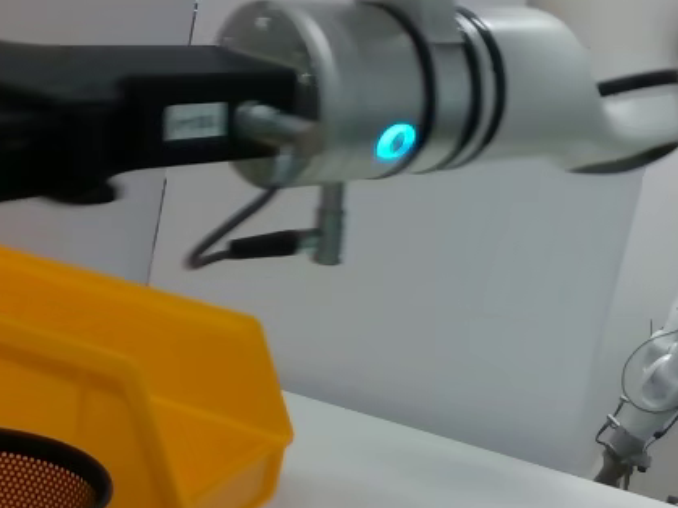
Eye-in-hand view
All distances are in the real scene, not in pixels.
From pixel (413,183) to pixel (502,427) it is 9 inches.
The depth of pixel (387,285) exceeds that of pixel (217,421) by 12 inches.
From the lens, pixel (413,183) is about 33 inches away.
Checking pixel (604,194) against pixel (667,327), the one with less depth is pixel (604,194).
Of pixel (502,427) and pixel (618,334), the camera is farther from pixel (618,334).
